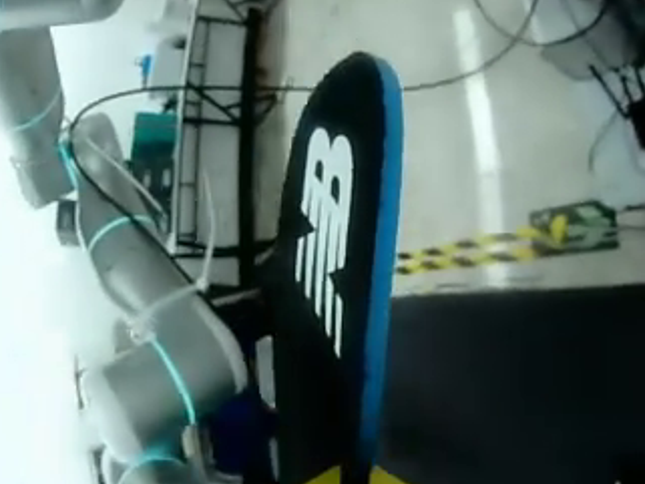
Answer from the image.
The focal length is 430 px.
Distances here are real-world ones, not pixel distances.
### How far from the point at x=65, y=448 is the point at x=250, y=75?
The distance is about 3.34 meters.

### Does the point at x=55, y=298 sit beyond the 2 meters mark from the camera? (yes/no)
Yes

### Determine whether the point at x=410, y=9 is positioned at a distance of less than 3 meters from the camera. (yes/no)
Yes

